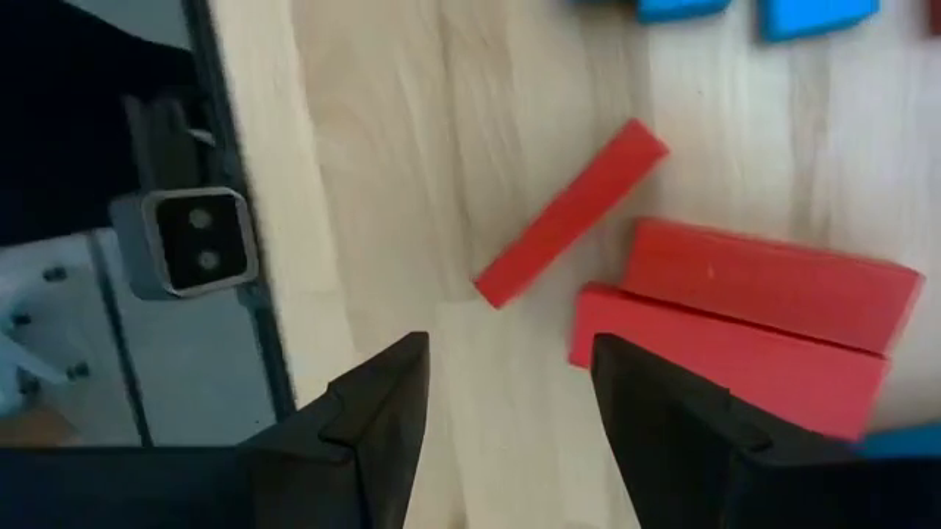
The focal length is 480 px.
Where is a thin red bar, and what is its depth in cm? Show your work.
Location: (571, 216)
Opposite edges: (485, 299), (652, 132)
Apparent size = sqrt((652 - 485)^2 + (299 - 132)^2) = 236 px
True size: about 7.6 cm
Distance from the camera = focal length * true size / apparent size = 480 * 7.6 / 236 = 15.5 cm
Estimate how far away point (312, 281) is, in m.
0.230
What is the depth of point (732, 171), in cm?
15.0
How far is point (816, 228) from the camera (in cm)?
14.4
